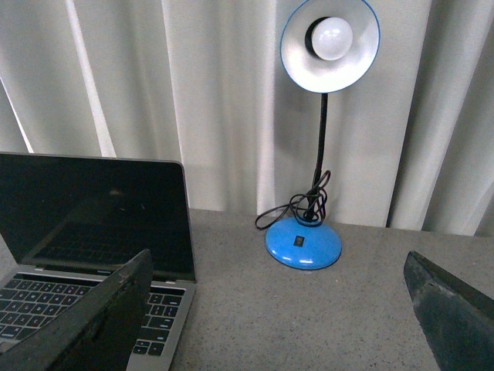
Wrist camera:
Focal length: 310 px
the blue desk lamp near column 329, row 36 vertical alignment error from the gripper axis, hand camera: Up by 45 mm.
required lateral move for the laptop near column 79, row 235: Left.
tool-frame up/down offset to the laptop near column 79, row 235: Down by 216 mm.
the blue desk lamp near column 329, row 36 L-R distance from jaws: Right by 89 mm.
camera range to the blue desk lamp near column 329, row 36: 363 mm.
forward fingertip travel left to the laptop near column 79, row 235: 280 mm.
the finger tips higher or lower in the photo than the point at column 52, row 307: Higher.
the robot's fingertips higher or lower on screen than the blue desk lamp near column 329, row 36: Lower.
